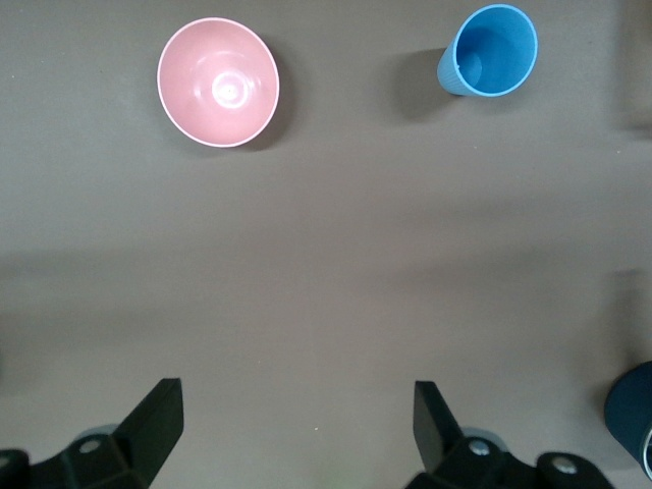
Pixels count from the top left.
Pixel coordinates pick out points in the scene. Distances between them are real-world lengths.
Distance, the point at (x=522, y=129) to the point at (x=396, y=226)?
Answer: approximately 0.200 m
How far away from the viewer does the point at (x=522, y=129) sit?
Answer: approximately 0.500 m
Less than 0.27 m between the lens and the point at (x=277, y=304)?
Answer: no
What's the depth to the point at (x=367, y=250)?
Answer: approximately 0.538 m
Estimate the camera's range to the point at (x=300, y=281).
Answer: approximately 0.549 m
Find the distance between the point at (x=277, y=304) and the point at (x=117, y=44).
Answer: approximately 0.385 m
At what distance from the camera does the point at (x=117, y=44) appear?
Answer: approximately 0.474 m
